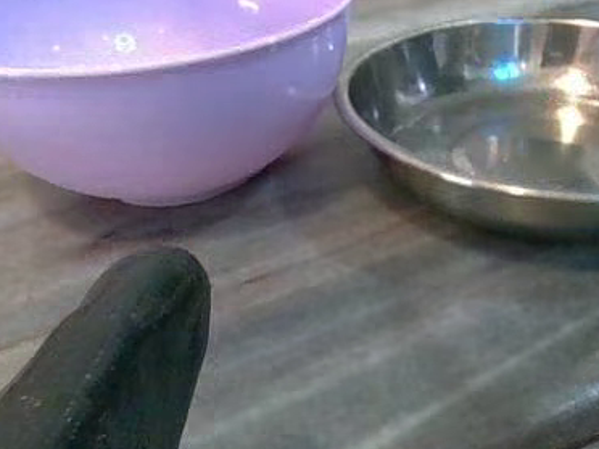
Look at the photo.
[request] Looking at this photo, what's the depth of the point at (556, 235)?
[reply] 191 millimetres.
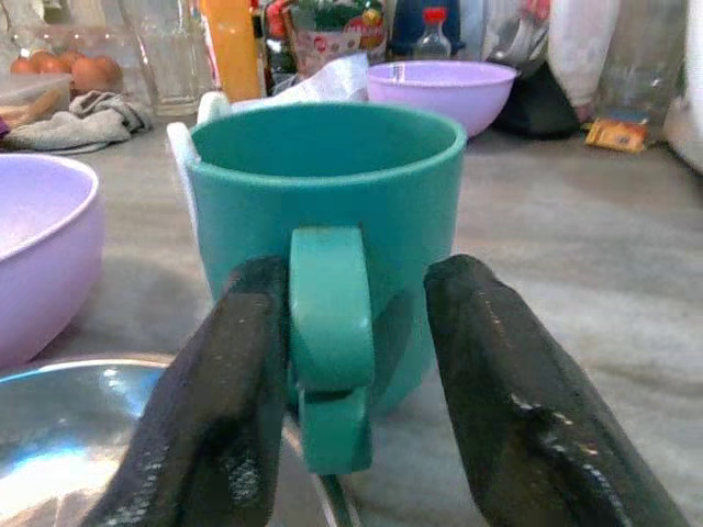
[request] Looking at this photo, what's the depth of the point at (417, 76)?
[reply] 474 millimetres.
